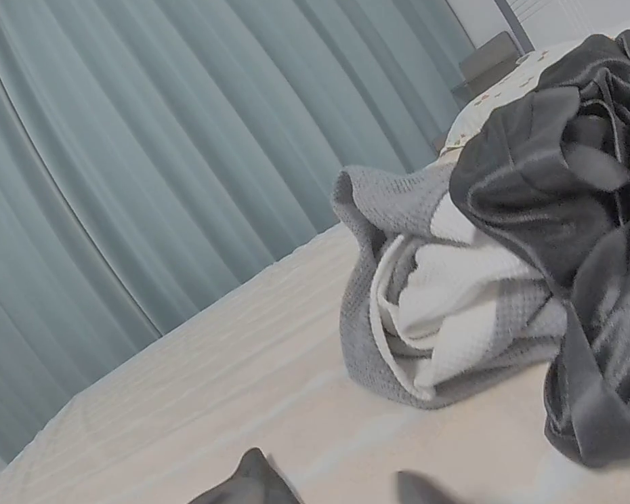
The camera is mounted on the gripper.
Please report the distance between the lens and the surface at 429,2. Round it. 126 centimetres
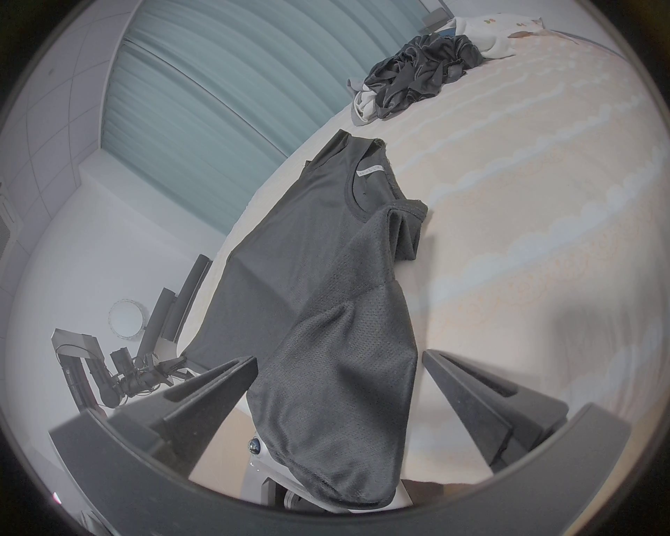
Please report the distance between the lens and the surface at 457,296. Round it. 9 centimetres
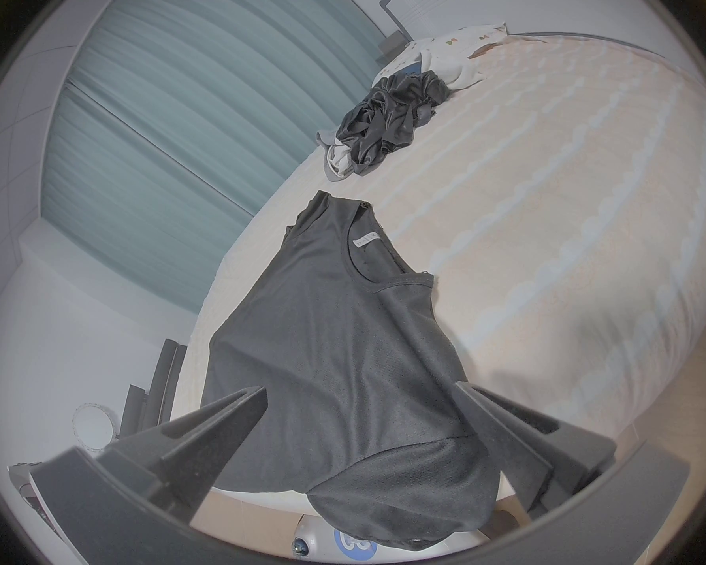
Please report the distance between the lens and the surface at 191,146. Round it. 112 centimetres
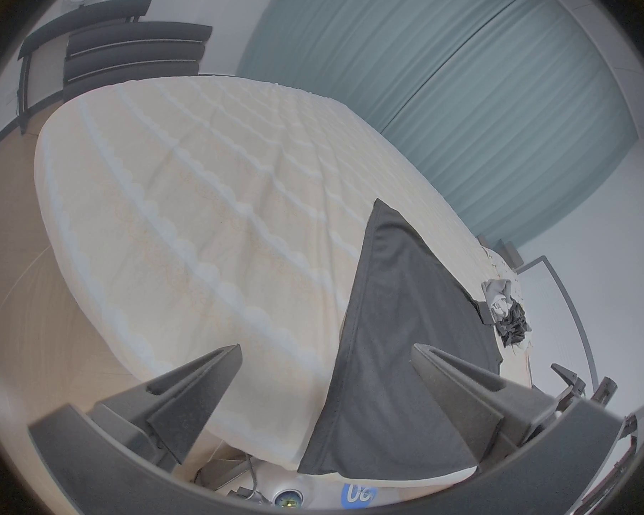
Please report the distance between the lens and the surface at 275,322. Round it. 15 centimetres
